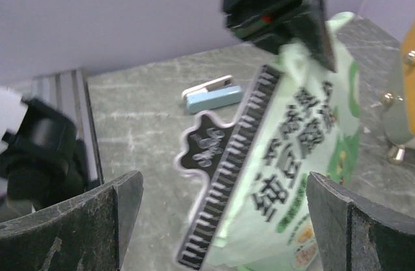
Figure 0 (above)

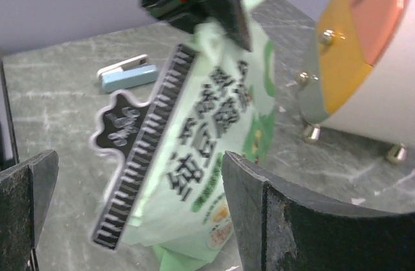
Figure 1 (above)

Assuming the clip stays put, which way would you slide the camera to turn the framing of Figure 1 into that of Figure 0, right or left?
left
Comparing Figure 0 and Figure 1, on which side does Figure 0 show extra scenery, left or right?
left
